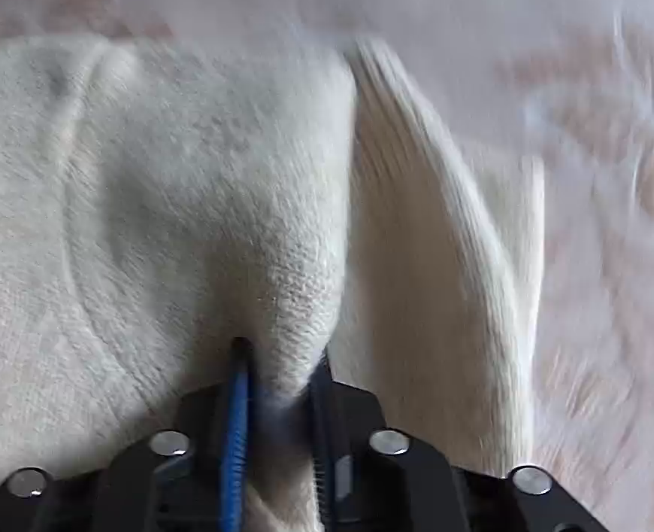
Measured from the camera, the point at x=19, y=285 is 12.7 centimetres away.
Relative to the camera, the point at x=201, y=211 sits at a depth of 12.5 centimetres.
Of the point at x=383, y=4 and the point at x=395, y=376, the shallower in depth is the point at x=395, y=376.
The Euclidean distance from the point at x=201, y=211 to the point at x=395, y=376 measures 7.4 centimetres.
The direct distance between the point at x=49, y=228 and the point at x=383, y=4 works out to 17.9 centimetres.
